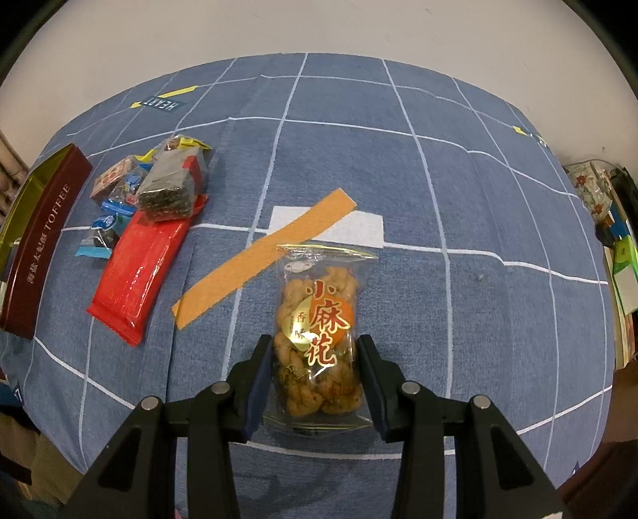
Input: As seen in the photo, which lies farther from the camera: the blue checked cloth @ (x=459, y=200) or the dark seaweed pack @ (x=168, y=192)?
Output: The blue checked cloth is further.
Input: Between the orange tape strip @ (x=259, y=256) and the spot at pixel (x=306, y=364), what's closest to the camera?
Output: The spot at pixel (x=306, y=364) is nearer the lens.
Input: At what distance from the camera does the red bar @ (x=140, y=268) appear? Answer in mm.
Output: 131 millimetres from the camera.
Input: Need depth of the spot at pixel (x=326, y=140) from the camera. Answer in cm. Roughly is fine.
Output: Approximately 19 centimetres.
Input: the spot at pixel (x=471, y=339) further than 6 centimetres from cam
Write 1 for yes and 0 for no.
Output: 1
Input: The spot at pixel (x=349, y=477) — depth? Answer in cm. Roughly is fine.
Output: I'd say 10 centimetres.
